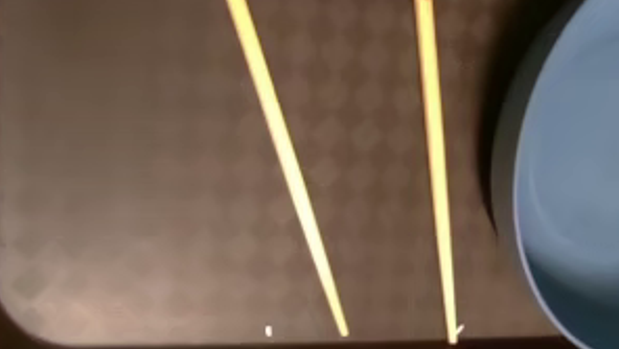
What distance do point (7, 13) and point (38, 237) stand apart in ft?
0.29

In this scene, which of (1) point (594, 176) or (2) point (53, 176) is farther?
(1) point (594, 176)

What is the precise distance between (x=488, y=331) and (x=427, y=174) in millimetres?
93

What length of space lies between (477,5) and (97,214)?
0.19 m

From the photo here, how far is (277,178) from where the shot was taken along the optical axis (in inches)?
11.73

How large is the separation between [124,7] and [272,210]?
4.10 inches

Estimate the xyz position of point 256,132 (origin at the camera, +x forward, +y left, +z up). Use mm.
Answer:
(291, 23, 18)

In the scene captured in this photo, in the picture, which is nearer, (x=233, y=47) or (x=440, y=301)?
(x=233, y=47)

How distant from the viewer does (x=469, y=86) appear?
322mm

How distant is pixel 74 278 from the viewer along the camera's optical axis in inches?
10.88

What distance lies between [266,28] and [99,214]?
4.06 inches

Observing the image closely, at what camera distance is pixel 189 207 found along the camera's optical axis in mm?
287

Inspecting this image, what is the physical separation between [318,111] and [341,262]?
0.07 metres

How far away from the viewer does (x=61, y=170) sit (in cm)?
26.7

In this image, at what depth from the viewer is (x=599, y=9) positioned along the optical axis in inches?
12.72

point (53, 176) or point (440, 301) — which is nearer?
point (53, 176)

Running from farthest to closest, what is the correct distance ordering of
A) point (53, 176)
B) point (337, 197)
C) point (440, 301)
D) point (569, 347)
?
1. point (569, 347)
2. point (440, 301)
3. point (337, 197)
4. point (53, 176)

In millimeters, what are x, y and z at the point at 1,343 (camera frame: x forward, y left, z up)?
(267, 126, -69)

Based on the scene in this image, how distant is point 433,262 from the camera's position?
33.2cm

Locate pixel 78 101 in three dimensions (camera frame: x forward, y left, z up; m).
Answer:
(0.265, 0.091, 0.029)

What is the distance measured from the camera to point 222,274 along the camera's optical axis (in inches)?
11.70

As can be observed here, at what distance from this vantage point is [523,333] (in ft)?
1.17

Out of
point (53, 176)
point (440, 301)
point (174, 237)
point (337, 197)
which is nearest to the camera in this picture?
point (53, 176)
